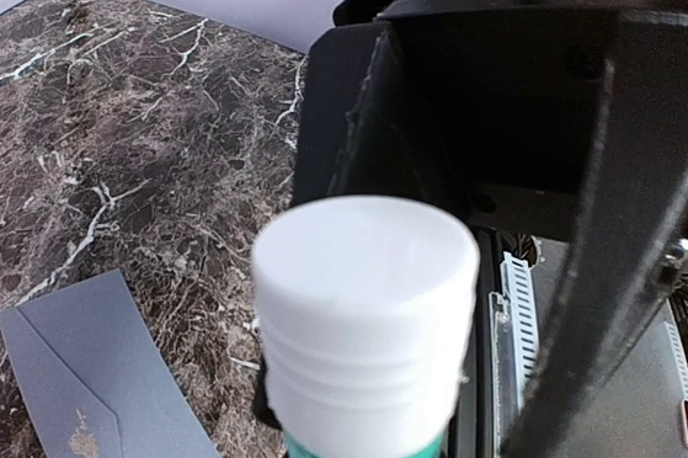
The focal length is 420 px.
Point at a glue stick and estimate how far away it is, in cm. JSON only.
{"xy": [364, 301], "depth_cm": 4.4}
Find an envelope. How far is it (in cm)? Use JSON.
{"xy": [95, 424], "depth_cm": 22.3}
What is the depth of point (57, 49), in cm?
42.3
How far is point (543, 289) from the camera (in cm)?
48.5
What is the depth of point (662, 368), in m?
0.490
